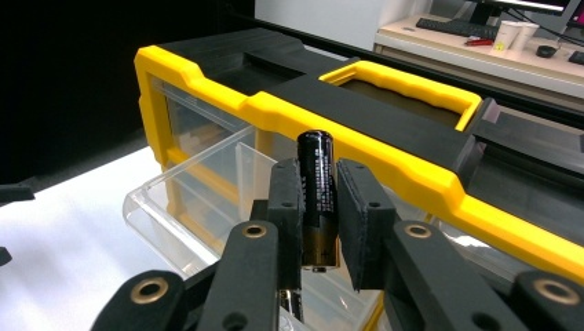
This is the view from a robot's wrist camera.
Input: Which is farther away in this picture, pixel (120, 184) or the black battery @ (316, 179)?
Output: Pixel (120, 184)
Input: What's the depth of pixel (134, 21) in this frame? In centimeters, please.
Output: 102.9cm
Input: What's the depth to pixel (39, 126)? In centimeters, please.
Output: 92.3cm
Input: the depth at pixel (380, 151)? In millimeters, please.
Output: 153mm
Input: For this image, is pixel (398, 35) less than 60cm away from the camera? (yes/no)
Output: No
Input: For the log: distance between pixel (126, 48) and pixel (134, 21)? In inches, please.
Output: 3.9in
